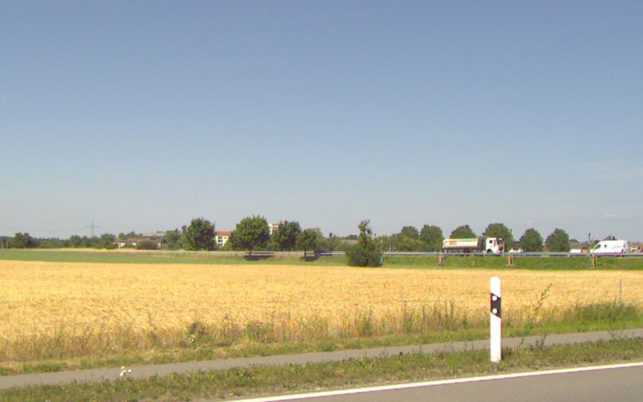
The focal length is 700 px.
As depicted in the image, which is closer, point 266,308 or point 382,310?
point 266,308

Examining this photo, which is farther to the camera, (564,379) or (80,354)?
(80,354)

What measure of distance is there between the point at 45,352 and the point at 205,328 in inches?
140

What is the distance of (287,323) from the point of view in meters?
15.9

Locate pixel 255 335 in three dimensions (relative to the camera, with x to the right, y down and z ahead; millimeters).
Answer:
(-1489, 2872, 15359)

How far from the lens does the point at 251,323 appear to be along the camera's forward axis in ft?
50.8

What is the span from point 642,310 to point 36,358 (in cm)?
1719

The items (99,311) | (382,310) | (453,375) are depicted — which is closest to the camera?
(453,375)

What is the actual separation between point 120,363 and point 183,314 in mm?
3113

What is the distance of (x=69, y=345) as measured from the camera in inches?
514

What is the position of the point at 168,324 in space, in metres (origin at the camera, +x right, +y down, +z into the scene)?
(-3.29, 2.55, 14.57)

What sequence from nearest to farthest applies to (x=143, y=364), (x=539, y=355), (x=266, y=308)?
(x=539, y=355) → (x=143, y=364) → (x=266, y=308)

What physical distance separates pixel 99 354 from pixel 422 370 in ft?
22.3

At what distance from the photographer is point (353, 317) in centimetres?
1673

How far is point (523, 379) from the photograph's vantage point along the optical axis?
24.7 ft

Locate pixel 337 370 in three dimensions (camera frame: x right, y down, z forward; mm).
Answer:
(152, 1772, 7610)

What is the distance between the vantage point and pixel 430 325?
17367 mm

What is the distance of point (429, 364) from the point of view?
817 centimetres

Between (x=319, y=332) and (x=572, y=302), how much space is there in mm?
8332

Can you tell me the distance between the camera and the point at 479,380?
738cm

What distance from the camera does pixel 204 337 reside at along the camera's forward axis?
47.4 feet

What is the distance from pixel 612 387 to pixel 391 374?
2.14 metres
